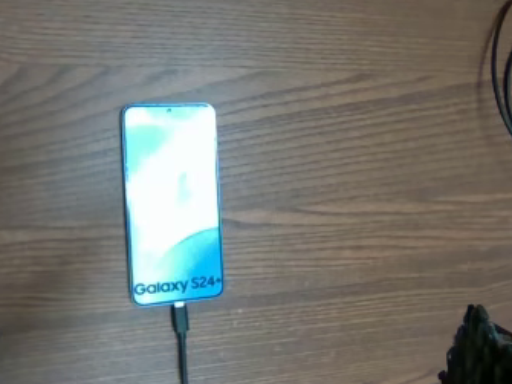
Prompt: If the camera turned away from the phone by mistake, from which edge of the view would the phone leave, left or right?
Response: left

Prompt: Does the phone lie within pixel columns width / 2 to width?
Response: no

